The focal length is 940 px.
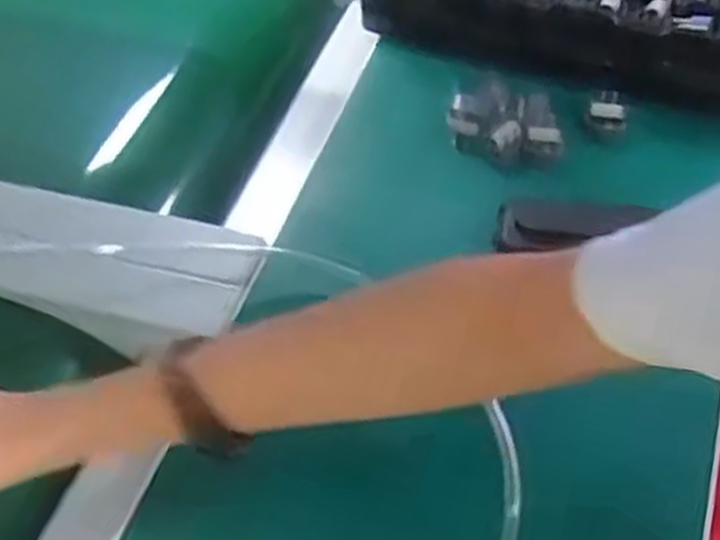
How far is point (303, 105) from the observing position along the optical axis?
2.575 feet

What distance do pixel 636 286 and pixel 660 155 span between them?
0.331m

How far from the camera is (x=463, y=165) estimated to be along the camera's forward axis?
662 millimetres

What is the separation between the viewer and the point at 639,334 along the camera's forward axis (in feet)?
1.148

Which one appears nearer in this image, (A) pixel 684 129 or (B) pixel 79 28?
(A) pixel 684 129

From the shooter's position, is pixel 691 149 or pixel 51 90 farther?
pixel 51 90

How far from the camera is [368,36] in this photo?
0.741m

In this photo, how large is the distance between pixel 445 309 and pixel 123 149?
756 millimetres

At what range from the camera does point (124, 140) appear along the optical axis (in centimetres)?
107.3

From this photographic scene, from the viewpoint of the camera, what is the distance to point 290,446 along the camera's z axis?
0.501m

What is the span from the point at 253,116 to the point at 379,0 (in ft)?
1.051

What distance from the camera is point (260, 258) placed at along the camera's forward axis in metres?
0.595

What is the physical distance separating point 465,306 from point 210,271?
0.246 meters

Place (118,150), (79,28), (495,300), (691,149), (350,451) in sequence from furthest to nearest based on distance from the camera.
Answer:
(118,150) > (79,28) > (691,149) > (350,451) > (495,300)

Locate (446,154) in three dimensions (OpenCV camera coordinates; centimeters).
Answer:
(6.2, -8.2, 66.2)

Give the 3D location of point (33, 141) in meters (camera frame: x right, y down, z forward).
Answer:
(-0.360, -0.144, 1.113)

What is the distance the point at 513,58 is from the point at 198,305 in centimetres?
29.3

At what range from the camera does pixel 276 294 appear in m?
0.600

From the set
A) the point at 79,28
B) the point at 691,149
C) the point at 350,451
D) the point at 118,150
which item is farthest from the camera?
the point at 118,150

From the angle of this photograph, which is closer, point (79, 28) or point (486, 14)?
point (486, 14)

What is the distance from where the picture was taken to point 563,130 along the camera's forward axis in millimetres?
629

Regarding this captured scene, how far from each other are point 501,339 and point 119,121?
750 millimetres

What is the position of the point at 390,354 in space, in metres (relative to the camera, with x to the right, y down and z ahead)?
(0.014, 0.038, 0.423)
